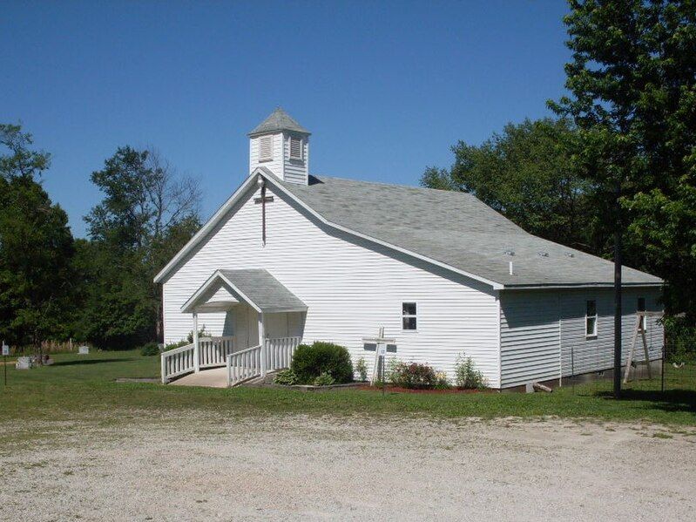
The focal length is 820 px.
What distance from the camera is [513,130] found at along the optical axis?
55.2 metres

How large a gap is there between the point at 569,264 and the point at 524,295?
21.1 feet

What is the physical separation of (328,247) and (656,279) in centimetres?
1349

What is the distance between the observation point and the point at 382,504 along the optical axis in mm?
9679

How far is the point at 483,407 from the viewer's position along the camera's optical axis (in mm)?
18373

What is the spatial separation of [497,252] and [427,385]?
645cm

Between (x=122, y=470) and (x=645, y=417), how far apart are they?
10.3 metres

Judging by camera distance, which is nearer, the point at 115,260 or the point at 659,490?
the point at 659,490

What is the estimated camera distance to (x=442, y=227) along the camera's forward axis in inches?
1205

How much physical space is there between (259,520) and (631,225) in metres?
10.1

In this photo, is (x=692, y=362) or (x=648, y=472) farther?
(x=692, y=362)

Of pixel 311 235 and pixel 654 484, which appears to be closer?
pixel 654 484

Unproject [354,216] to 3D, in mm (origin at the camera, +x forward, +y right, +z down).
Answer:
(27656, 204, -1491)

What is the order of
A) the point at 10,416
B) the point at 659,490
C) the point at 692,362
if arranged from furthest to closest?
the point at 692,362, the point at 10,416, the point at 659,490

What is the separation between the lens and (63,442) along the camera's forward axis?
1425 cm

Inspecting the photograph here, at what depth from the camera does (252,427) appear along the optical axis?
16.0 metres

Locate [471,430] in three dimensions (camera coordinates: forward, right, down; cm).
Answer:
(1523, 228, 312)

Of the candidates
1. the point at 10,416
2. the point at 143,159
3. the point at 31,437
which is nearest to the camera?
the point at 31,437

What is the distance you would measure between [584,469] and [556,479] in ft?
2.80

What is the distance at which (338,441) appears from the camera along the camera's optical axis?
14.1m

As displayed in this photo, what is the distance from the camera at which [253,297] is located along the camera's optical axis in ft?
84.2

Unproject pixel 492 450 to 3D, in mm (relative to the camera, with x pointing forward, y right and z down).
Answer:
(13077, 2294, 2999)

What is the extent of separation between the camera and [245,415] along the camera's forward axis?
58.8 ft
